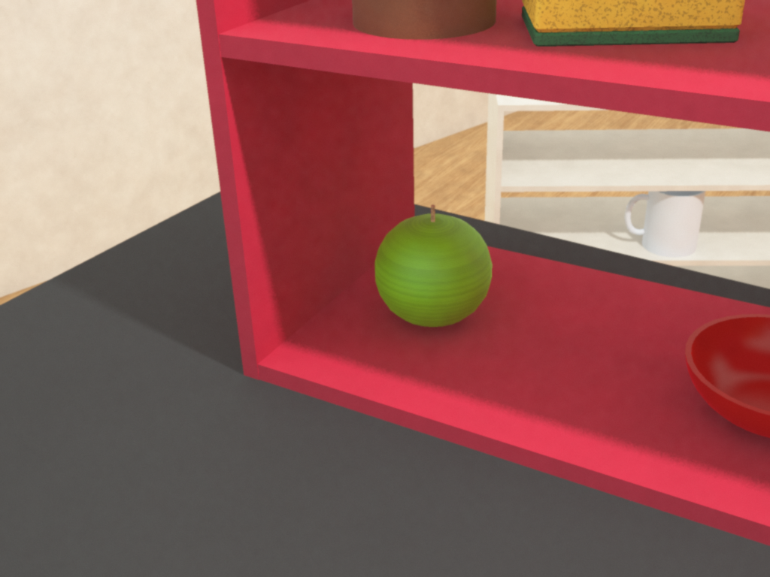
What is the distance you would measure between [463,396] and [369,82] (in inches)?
8.31

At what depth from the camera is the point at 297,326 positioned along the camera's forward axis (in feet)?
1.839

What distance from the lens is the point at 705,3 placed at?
387 mm

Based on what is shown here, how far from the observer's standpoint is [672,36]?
15.51 inches

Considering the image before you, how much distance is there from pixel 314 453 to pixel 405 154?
25.0 centimetres

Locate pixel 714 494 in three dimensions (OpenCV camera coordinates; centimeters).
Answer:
(15.5, 9.7, 42.5)

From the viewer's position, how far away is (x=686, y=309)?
22.46 inches

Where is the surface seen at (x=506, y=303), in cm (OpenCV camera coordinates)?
(7.8, 0.9, 58.3)

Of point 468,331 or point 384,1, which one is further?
point 468,331

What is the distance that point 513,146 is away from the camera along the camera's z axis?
5.342 feet

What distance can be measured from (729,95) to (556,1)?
9.2 cm

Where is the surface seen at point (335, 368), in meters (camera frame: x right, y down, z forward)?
(-0.029, 0.047, 0.524)

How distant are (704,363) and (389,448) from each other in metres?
0.178

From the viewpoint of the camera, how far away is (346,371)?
1.710 ft

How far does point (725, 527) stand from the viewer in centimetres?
41.8

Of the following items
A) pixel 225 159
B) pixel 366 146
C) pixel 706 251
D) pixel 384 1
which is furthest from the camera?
pixel 706 251

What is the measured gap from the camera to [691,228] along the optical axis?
4.962 feet

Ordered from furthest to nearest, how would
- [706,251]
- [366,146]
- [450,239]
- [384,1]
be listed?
[706,251], [366,146], [450,239], [384,1]

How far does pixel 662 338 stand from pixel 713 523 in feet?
0.478

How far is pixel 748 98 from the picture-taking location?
1.080 feet

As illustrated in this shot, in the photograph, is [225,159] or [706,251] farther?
[706,251]

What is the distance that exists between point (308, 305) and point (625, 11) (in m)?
0.267

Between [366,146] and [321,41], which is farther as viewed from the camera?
[366,146]
